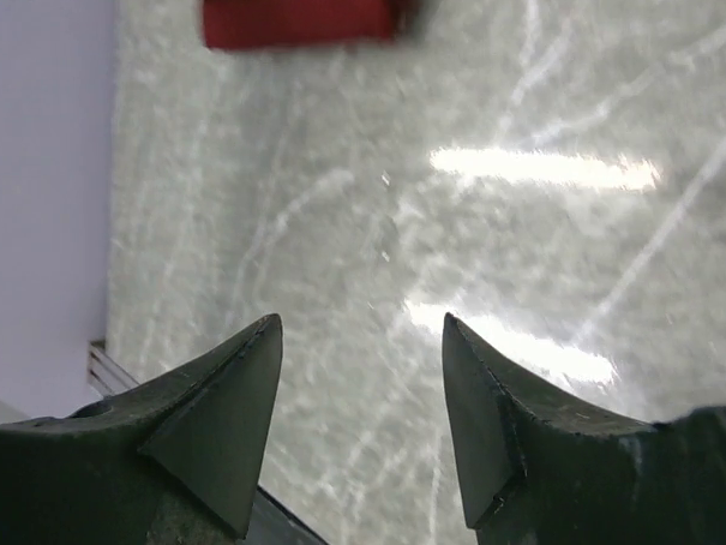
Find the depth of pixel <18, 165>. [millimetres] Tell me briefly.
The scene depth at pixel <18, 165> is 631 mm.

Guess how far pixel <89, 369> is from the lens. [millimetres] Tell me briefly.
The range from the camera to pixel <89, 369> is 765 mm.

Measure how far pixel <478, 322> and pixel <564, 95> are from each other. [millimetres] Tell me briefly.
Going straight from pixel <478, 322> to pixel <564, 95> covers 140 mm.

